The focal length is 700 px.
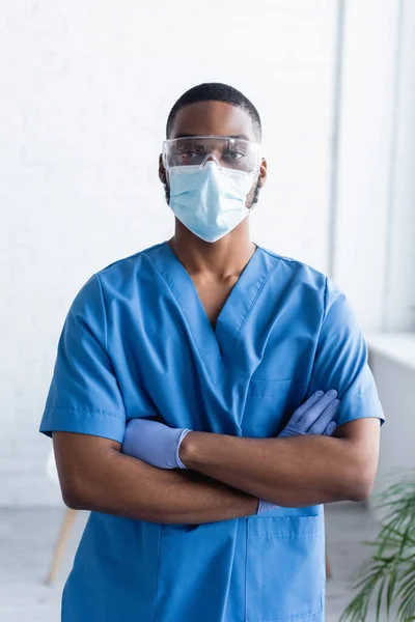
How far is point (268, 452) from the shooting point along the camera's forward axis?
957 mm

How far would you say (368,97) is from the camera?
272 cm

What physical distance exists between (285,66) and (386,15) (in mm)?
431

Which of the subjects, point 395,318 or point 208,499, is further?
point 395,318

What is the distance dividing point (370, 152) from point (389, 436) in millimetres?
1099

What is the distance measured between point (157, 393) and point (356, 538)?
1876 millimetres

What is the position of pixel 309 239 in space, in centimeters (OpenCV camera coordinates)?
(41, -29, 281)

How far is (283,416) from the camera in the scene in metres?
1.05

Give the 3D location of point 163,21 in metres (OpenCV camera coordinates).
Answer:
(-0.16, -1.08, 2.61)

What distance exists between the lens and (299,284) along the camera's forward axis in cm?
110

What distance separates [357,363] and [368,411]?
75mm

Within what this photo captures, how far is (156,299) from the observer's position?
3.51ft

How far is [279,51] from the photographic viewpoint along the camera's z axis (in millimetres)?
2689

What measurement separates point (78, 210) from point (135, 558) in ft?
6.14

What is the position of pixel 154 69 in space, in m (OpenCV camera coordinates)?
(-0.20, -0.91, 2.63)

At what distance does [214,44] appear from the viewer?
2.64 meters

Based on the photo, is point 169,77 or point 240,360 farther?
point 169,77

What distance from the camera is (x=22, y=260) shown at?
8.80ft

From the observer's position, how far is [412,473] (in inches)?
90.6

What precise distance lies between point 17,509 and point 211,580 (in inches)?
80.0
